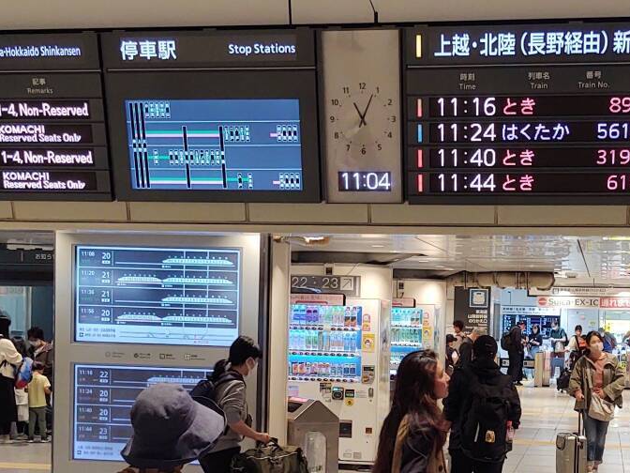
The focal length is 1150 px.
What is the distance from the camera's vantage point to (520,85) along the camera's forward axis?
4.24 m

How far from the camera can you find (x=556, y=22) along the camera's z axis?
4.22 m

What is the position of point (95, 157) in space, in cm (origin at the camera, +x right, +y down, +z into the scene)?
(-89, -32, 471)

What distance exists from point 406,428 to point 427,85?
7.07ft

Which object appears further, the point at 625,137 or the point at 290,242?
the point at 290,242

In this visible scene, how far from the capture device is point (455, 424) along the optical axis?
21.8ft

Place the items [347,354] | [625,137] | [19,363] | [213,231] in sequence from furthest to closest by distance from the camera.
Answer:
1. [19,363]
2. [347,354]
3. [213,231]
4. [625,137]

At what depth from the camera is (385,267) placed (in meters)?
14.1

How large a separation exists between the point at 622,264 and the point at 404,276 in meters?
4.85

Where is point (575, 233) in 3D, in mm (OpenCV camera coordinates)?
(1098, -14, 4798)

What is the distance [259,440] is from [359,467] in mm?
6527

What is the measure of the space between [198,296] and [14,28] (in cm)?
326

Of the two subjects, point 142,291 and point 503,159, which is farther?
point 142,291

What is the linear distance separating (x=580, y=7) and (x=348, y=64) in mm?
905

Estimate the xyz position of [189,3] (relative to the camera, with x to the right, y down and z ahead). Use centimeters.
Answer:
(-49, -92, 454)

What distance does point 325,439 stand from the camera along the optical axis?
6863 mm

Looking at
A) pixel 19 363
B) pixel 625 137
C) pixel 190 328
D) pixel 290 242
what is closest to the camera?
pixel 625 137

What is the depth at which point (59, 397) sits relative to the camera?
786 centimetres

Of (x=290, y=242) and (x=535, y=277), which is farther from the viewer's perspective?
(x=535, y=277)

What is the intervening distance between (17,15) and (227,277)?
3.26m

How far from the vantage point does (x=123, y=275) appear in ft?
25.8

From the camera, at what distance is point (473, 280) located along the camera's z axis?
20.8m

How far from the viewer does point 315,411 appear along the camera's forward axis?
6.80 meters
